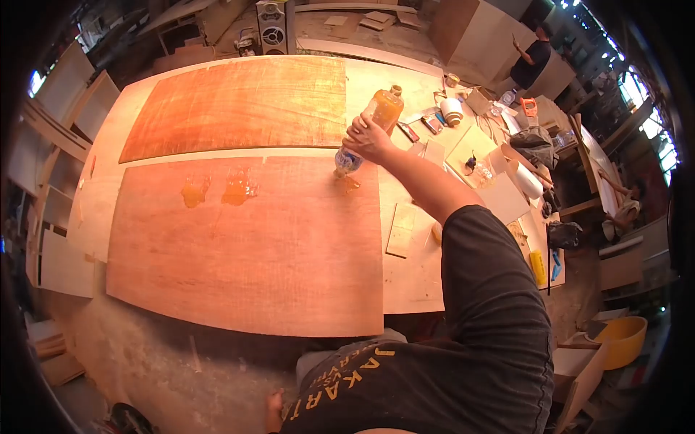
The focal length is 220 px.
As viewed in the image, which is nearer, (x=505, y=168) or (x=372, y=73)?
(x=505, y=168)

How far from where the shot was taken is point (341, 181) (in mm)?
751

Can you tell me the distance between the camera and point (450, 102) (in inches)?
35.15

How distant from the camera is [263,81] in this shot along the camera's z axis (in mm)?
861

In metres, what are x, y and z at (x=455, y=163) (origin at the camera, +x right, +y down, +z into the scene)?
(0.465, -0.235, 0.836)

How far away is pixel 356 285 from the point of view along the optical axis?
2.201 ft

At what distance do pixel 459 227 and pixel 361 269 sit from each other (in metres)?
0.450

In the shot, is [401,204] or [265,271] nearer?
[265,271]

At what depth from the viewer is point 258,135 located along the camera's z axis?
2.534 ft

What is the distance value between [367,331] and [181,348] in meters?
1.477

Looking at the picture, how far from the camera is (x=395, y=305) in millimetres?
676

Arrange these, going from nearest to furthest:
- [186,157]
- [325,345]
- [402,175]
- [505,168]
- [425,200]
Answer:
[425,200] → [402,175] → [186,157] → [505,168] → [325,345]

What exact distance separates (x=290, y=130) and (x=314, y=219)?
37.1 cm

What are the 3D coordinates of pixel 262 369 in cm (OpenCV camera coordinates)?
(-56.9, 103.8, 120.7)

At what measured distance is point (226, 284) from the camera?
618mm

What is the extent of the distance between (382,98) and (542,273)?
986 mm

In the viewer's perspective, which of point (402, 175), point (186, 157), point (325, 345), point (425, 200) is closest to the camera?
point (425, 200)

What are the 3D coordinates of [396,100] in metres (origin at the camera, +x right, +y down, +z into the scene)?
(0.130, -0.300, 0.497)

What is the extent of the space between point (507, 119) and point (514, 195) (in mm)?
986

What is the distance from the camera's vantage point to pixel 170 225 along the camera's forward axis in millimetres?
634

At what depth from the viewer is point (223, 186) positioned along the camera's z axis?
2.295 feet

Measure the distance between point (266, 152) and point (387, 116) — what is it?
465 millimetres

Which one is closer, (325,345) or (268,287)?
(268,287)
